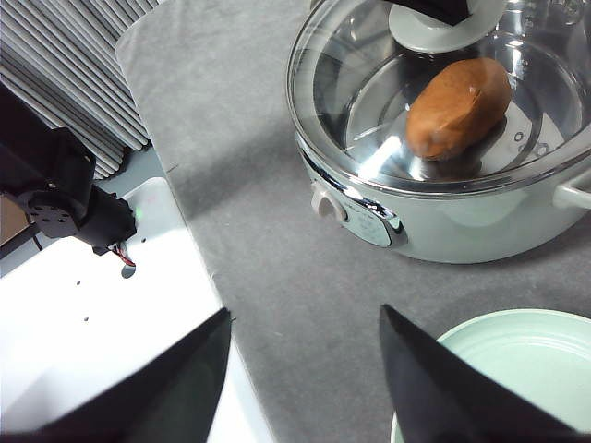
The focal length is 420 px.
Is it point 40,296 or the potato located at 459,106 that's farther from the camera?
A: the potato located at 459,106
B: point 40,296

B

Is point 265,156 more remote from the camera than point 493,230?
A: No
B: Yes

B

Where along the depth axis is the plate located at 516,368, counting from the camera?
A: 67.5 centimeters
B: 14.2 centimeters
C: 6.5 centimeters
D: 31.0 centimeters

D

Please report the distance between the lens and point 195,340.
A: 10.2 centimeters
B: 5.3 centimeters
C: 1.4 centimeters
D: 2.8 centimeters

A

Quick one: point 145,65 or point 114,211, which is farther out from the camera?
A: point 114,211
B: point 145,65

B

From this vantage point, how far off is point 473,69?
A: 31.4 centimeters
B: 17.2 centimeters
C: 9.4 centimeters

A

Can you measure the plate located at 516,368 to the potato located at 459,106?
A: 50.1 centimeters
B: 31.4 centimeters
C: 19.7 centimeters
D: 79.8 centimeters

C

